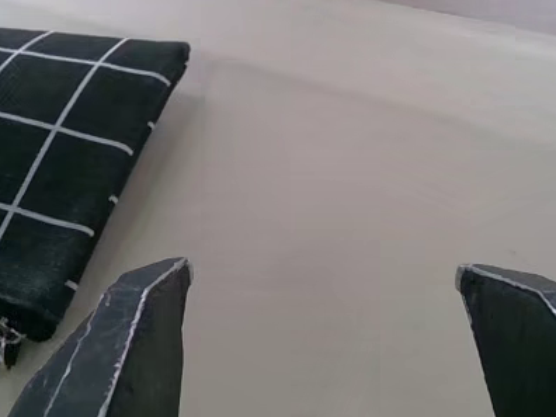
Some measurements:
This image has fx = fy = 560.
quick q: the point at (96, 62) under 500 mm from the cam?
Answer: Yes
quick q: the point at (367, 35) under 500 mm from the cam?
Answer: Yes
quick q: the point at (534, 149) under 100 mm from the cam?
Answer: No
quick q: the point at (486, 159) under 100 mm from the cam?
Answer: No
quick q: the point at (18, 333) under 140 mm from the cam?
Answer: No
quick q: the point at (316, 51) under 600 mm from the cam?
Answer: Yes
